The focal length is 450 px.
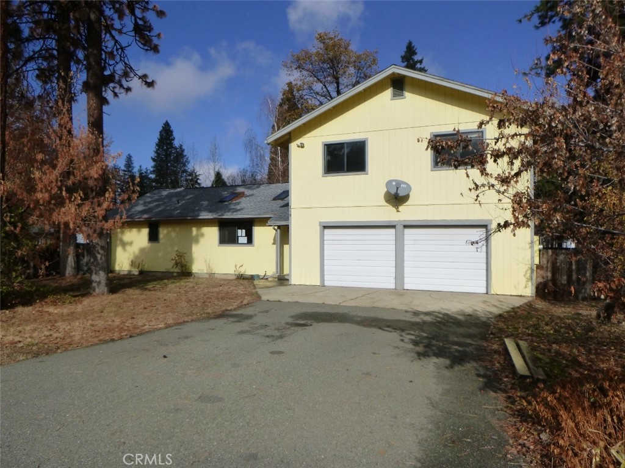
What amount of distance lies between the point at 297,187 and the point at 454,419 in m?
11.9

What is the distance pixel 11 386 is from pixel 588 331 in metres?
9.07

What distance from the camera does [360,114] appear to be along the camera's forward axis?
14.9m

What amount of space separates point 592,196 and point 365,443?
9.37ft

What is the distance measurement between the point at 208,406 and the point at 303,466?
1522 mm

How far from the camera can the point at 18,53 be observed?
44.5ft

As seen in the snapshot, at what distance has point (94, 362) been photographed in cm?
629

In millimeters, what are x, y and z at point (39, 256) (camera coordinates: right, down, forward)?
(-7610, 639, 12492)

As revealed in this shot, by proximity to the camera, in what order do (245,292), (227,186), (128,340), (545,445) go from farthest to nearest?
(227,186) → (245,292) → (128,340) → (545,445)

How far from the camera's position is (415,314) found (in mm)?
10117

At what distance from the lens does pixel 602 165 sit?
3.92 meters

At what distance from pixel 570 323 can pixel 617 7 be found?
661 cm

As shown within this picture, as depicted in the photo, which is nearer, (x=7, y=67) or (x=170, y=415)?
(x=170, y=415)

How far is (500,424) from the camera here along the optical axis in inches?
169

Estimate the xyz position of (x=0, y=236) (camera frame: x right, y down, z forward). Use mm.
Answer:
(-7322, 50, 10492)

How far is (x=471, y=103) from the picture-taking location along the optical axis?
13.7 meters

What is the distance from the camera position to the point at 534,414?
4.28 metres

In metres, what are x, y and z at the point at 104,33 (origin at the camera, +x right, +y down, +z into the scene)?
(-6.56, -6.33, 14.07)

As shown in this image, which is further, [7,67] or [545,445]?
[7,67]

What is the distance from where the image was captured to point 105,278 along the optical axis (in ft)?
44.8

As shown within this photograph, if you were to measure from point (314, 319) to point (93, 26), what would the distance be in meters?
11.2

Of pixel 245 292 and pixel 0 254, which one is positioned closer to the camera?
pixel 0 254

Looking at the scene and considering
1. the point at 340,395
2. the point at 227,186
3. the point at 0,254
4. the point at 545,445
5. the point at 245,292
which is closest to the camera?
the point at 545,445
